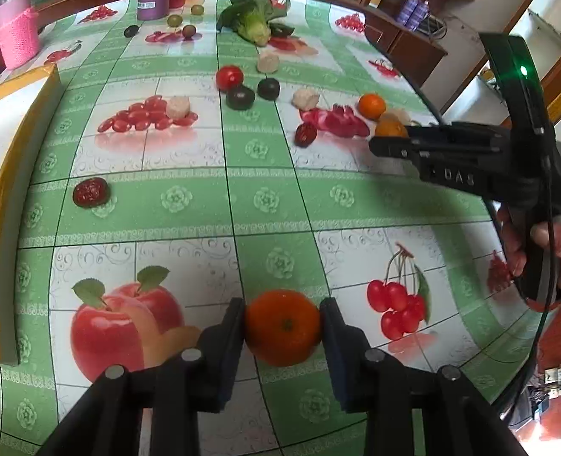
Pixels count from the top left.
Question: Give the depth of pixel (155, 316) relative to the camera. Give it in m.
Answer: 0.137 m.

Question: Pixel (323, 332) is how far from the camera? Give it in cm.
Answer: 10.3 cm.

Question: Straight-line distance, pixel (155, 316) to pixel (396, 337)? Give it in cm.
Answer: 16.8 cm.

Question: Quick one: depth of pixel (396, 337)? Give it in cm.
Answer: 17.1 cm.

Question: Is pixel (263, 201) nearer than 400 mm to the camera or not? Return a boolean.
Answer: True

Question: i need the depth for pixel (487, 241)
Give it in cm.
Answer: 26.0 cm.

